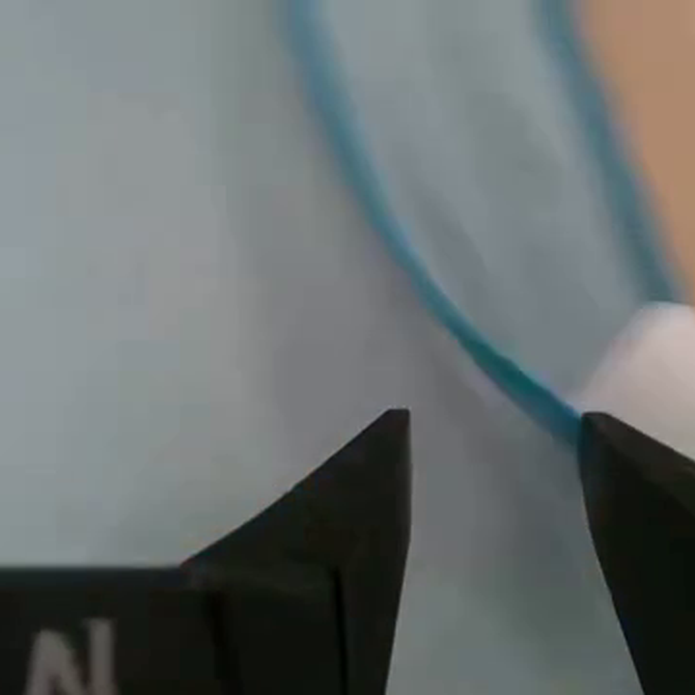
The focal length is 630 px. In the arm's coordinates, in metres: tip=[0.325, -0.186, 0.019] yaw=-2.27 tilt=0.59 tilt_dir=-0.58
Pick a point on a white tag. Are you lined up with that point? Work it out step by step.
White tag: pixel (682, 383)
Spot straight below the gripper: (489, 464)
Gap right in the picture: about 0.045 m
Gap up in the picture: about 0.018 m
Picture right, in the arm's axes = (cos(yaw), sin(yaw)) = (cos(-2.27), sin(-2.27)) = (-0.644, -0.765)
Picture up, in the arm's axes = (-sin(yaw), cos(yaw)) = (0.765, -0.644)
Move = gap right * picture right + gap up * picture up = 0.045 * (-0.644, -0.765) + 0.018 * (0.765, -0.644) = (-0.015, -0.046) m
Goal = tip + move = (0.325, -0.186) + (-0.015, -0.046) = (0.310, -0.232) m
Distance to move = sqrt((-0.015)^2 + (-0.046)^2) = 0.048 m
Lined up (within 0.02 m)? 0.048 >= 0.02, so no
